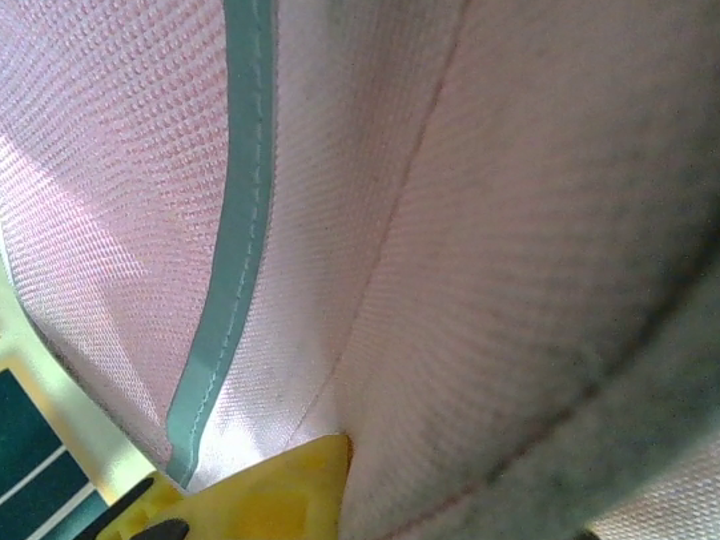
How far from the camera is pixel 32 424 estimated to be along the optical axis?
55.9cm

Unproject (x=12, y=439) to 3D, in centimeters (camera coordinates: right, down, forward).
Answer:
(-37.1, 18.1, 54.7)

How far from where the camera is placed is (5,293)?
0.556 m

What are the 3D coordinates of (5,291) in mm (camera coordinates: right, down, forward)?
(-384, 24, 556)

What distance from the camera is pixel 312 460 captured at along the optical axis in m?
0.079

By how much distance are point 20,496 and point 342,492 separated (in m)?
0.633

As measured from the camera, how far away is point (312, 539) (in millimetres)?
60

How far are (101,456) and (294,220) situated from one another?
2.043ft

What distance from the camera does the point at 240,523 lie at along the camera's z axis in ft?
0.217

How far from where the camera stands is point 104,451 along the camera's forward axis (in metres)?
0.600

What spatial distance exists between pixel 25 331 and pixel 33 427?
0.343 feet

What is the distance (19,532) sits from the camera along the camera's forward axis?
54.2cm

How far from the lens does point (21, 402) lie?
0.555 metres

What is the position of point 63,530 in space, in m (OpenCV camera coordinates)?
(-0.327, 0.287, 0.566)

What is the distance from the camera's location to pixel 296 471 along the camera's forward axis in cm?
7.6
